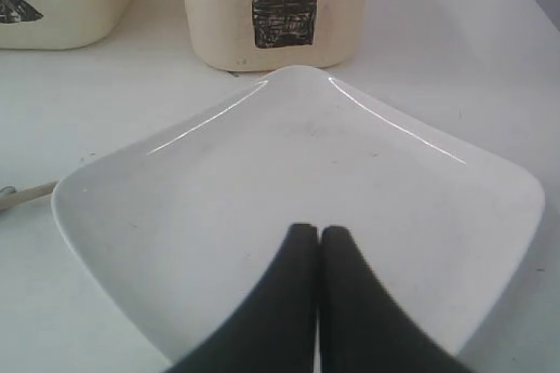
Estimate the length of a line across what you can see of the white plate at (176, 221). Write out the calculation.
True size ≈ 31.3 cm
Opposite edges: (57, 218), (543, 205)
Size in pixels = √((543 − 57)² + (218 − 205)²) = 486 px
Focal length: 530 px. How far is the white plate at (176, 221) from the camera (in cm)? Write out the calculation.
Depth = focal length × true size ÷ size in pixels = 530 × 31.3 ÷ 486 = 34.1 cm
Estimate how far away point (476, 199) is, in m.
0.373
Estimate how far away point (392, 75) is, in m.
0.517
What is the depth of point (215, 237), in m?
0.337
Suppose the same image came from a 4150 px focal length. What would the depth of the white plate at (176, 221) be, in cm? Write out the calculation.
Depth = focal length × true size ÷ size in pixels = 4150 × 31.3 ÷ 486 = 267.3 cm
